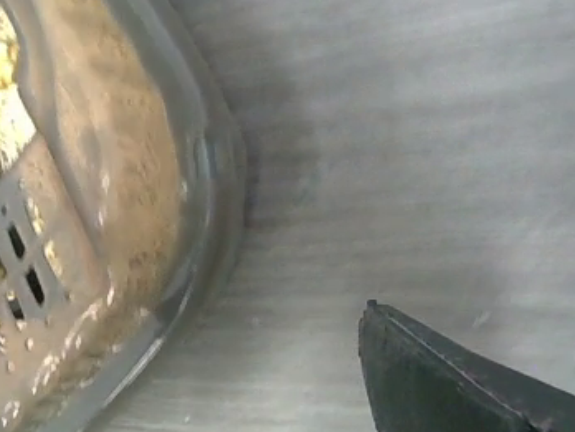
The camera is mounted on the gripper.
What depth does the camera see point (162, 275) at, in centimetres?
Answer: 16.0 centimetres
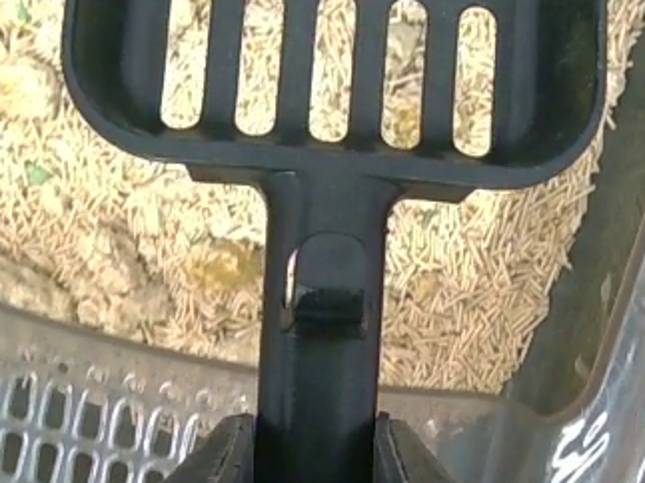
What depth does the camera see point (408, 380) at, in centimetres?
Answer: 26.8 centimetres
